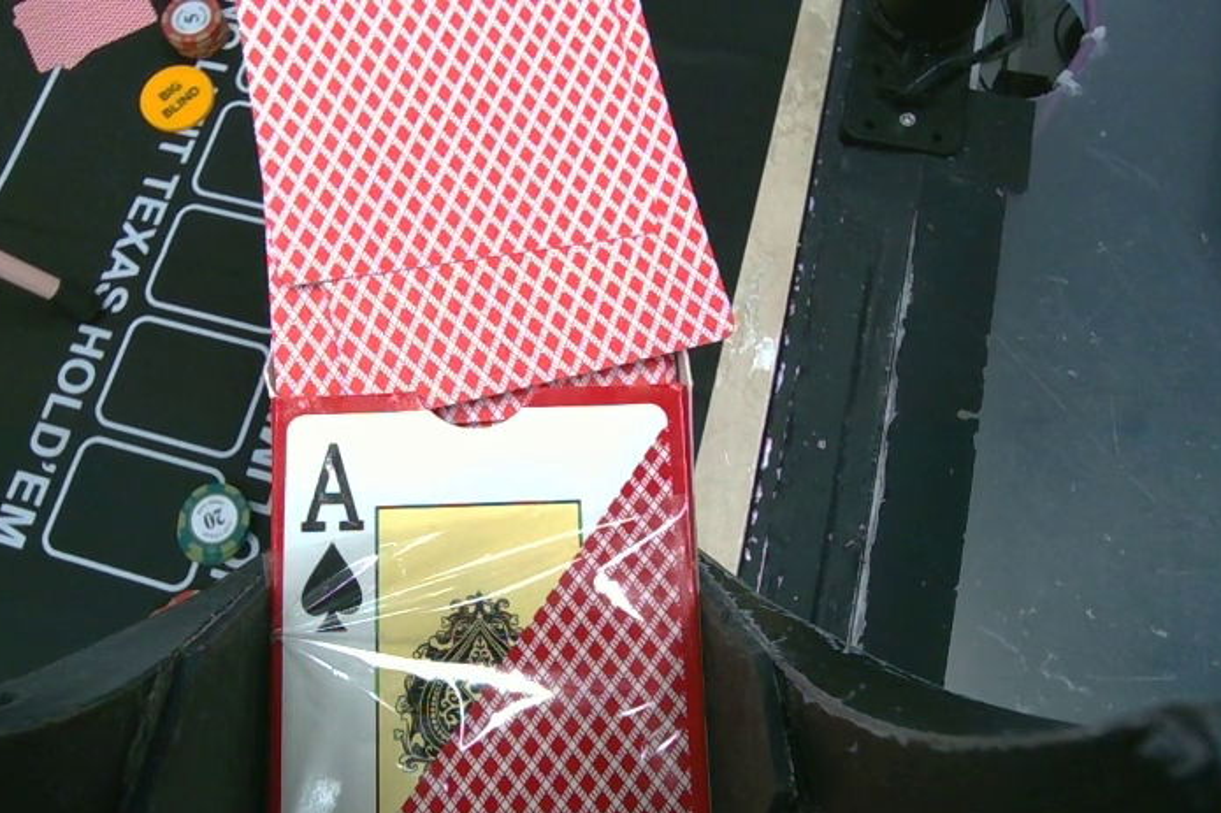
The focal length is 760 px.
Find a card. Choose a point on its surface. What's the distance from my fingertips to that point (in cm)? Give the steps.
Where the fingertips would meet: pixel (490, 552), depth ≈ 14.8 cm
Card: pixel (440, 518), depth ≈ 11.0 cm
Forward = object depth - fingertip depth = 11.0 - 14.8 = -3.8 cm
Right of the fingertips ≈ -0.5 cm
Down from the fingertips ≈ -1.1 cm
Distance = √(forward² + right² + down²) = √((-3.8)² + (-0.5)² + (-1.1)²) = 4.0 cm
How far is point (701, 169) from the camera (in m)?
0.468
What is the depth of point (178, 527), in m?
0.423
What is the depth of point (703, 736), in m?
0.105
